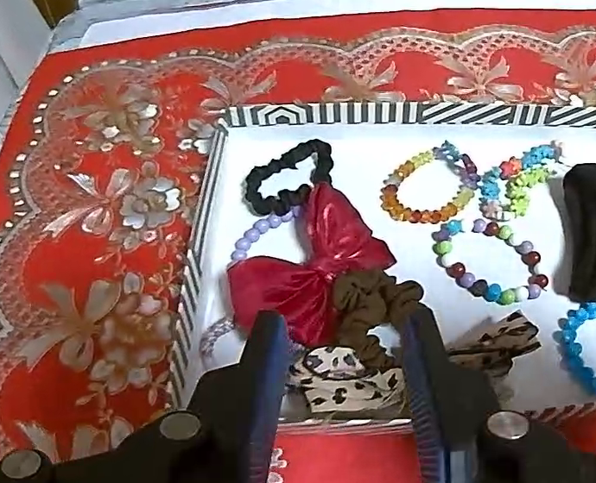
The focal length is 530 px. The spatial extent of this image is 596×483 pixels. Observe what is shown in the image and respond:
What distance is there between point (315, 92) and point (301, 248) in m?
0.16

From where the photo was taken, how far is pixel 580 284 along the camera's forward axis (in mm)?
296

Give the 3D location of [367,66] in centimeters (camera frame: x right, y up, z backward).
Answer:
(6.2, 15.7, -45.7)

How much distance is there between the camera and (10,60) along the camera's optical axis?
785 mm

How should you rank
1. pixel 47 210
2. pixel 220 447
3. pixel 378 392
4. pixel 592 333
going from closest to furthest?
pixel 220 447
pixel 378 392
pixel 592 333
pixel 47 210

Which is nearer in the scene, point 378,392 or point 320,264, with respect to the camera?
point 378,392

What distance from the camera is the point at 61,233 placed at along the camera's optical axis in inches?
14.78

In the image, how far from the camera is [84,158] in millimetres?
420

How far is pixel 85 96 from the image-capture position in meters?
0.47

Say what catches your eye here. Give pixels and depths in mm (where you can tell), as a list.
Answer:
- red bow [325, 270]: 315 mm
- orange-yellow bracelet [423, 191]
- multicolour bead bracelet [491, 260]
- black scrunchie [285, 172]: 386 mm

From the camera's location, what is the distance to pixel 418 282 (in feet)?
1.07

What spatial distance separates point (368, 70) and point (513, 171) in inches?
6.58

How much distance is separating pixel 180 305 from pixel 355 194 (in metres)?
0.15

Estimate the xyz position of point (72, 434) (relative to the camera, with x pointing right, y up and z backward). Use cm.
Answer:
(-13.8, -11.8, -28.7)

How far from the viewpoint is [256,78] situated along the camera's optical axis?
0.46 m

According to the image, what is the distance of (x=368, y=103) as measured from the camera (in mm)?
371

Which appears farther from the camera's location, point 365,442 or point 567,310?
point 567,310

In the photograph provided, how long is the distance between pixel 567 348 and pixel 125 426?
264 mm
